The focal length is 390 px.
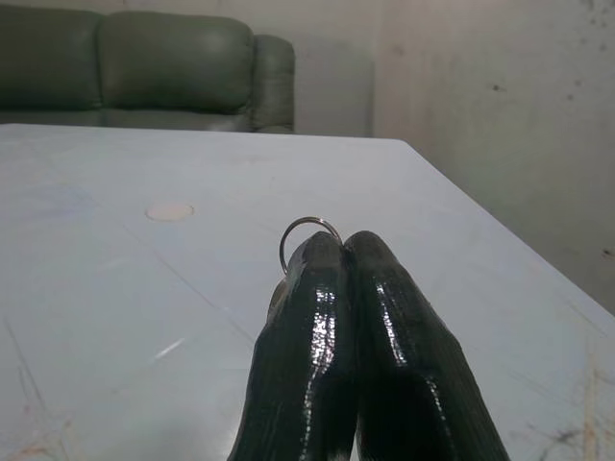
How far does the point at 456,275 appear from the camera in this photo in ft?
1.13

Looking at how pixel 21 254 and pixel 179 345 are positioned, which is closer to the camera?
pixel 179 345

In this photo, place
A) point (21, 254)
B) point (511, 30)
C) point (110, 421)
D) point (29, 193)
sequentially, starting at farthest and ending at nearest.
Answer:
point (511, 30), point (29, 193), point (21, 254), point (110, 421)

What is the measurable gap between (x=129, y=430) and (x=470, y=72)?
0.96 metres

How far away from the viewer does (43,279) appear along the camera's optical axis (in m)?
0.29

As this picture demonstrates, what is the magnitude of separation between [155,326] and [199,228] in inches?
5.73

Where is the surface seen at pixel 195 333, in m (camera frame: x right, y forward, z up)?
(-0.072, 0.252, -0.071)

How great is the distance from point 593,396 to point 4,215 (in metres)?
0.51

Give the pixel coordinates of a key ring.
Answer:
(310, 230)

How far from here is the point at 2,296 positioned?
0.27 m

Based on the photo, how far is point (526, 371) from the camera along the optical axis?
24.7 centimetres

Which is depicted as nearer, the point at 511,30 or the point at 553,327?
the point at 553,327

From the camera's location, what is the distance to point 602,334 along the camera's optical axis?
0.948 feet

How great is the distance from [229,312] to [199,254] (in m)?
0.09

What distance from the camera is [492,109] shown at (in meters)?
0.83

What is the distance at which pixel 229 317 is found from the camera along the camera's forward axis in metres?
0.27

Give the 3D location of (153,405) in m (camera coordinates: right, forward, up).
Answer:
(-0.080, 0.200, -0.094)

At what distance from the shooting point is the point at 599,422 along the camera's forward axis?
0.22 metres
